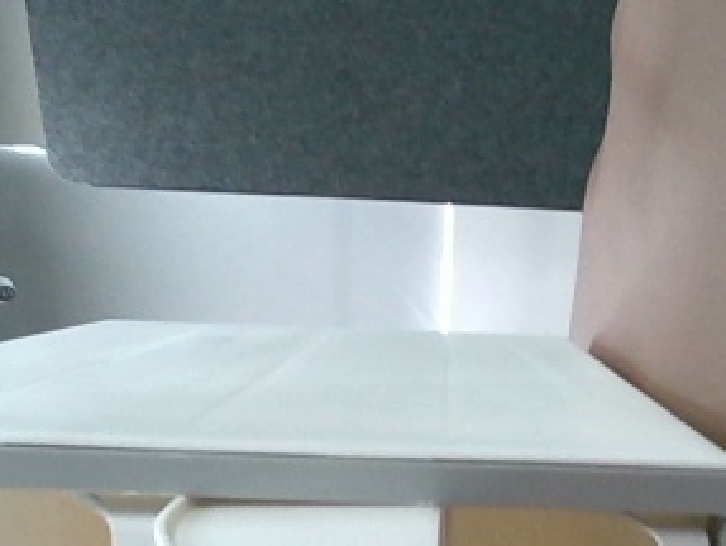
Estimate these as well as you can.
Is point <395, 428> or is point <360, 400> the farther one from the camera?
Point <360, 400>.

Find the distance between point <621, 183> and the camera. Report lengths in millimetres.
506 mm.

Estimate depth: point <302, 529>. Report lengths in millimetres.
215 mm.

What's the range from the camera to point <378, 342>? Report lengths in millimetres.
492 mm.

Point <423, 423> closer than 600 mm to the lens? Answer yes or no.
Yes.

